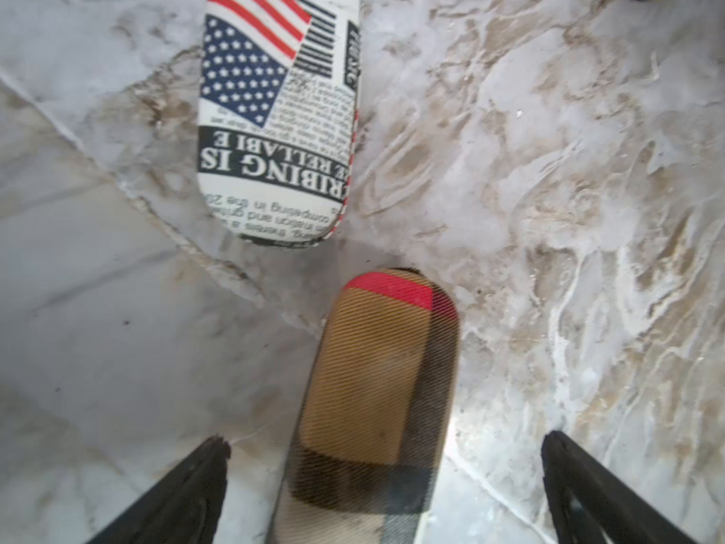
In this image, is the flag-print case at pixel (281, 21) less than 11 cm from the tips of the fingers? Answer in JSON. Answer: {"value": false}
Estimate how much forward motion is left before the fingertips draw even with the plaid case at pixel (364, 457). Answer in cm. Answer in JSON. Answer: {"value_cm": 1.5}
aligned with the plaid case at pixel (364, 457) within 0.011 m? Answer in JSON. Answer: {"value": false}
